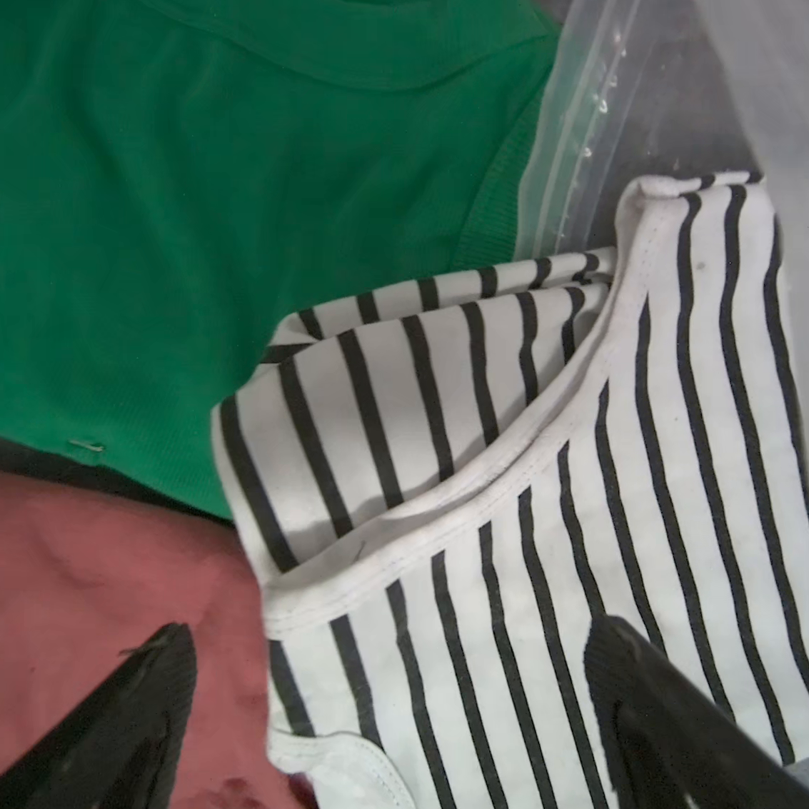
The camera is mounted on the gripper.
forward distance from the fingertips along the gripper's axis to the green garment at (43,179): 106 millimeters
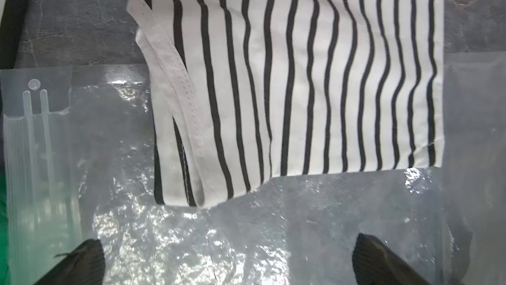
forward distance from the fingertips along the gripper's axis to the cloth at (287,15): 152 millimeters
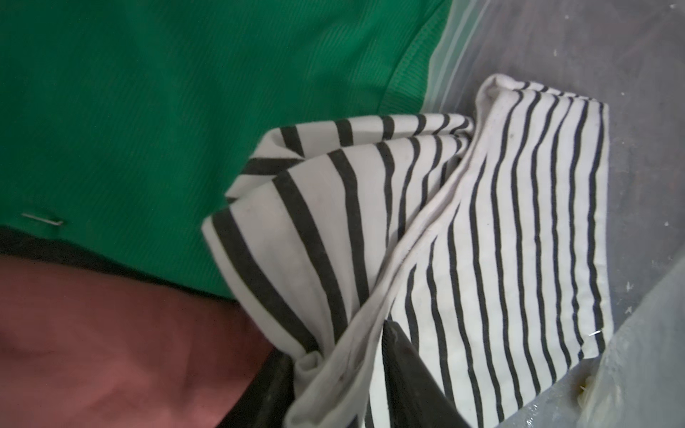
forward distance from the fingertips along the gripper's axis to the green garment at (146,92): 33 millimeters
